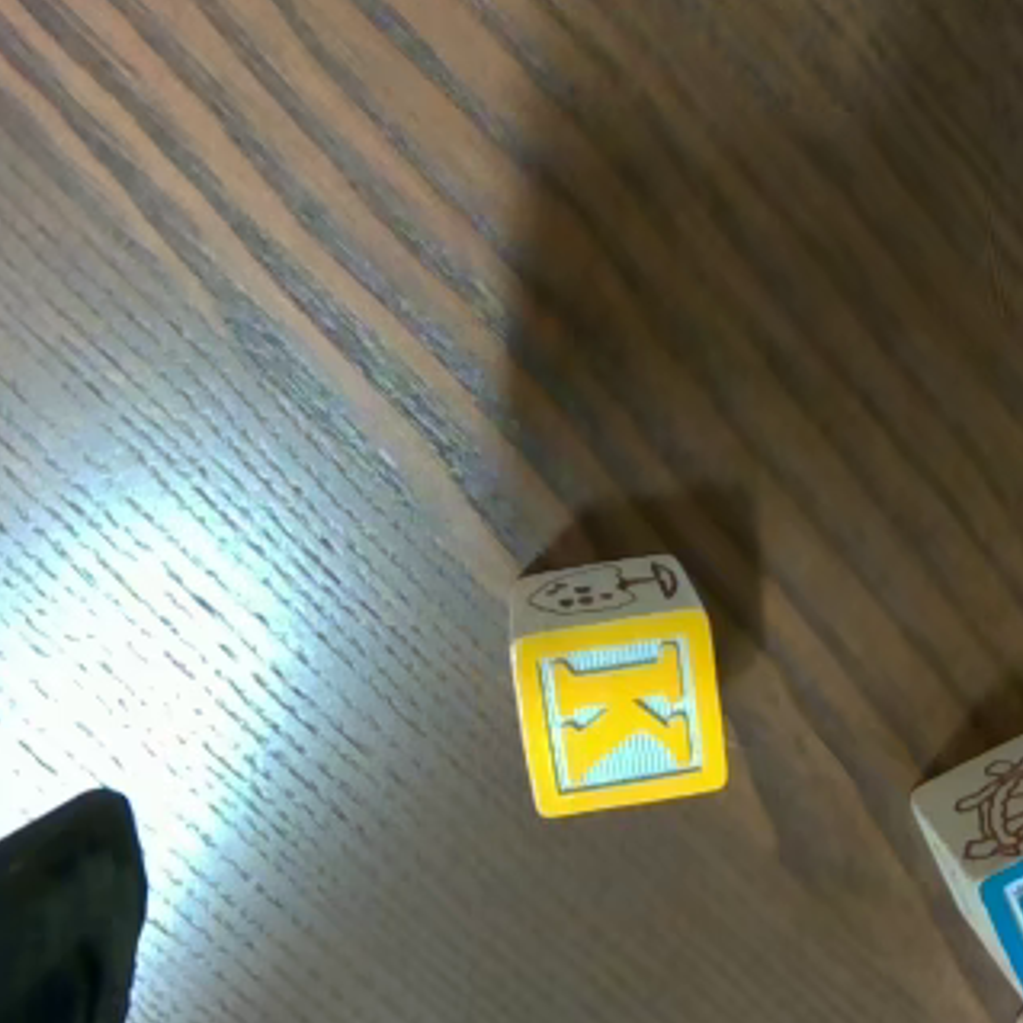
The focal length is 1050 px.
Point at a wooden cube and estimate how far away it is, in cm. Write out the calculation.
Pixel: (614, 655)
Opposite edges: (598, 567), (634, 801)
Apparent size = sqrt((634 - 598)^2 + (801 - 567)^2) = 237 px
True size: about 3.8 cm
Depth = focal length * true size / apparent size = 1050 * 3.8 / 237 = 16.8 cm
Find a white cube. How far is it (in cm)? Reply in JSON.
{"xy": [982, 806], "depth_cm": 18.3}
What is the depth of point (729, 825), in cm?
19.4
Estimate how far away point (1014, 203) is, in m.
0.17
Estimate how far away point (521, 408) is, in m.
0.17
